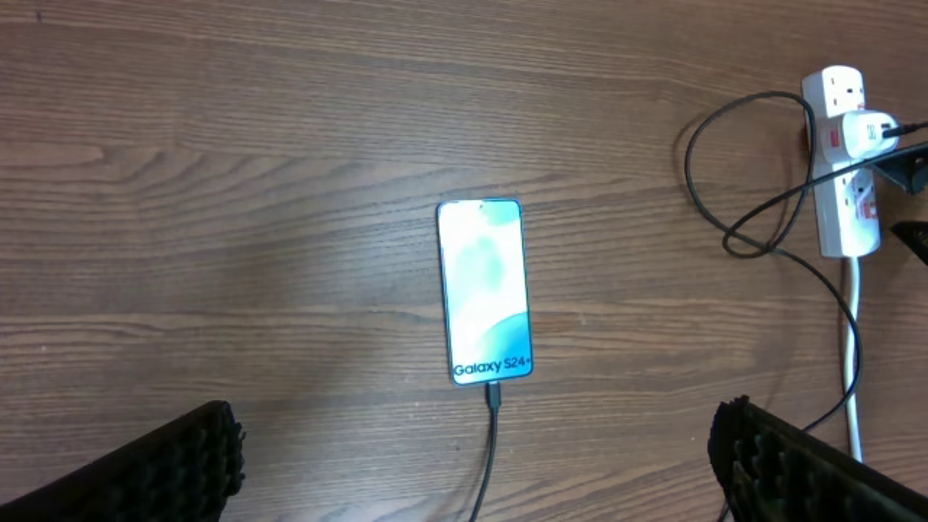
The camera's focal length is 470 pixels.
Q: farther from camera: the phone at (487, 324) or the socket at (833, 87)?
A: the socket
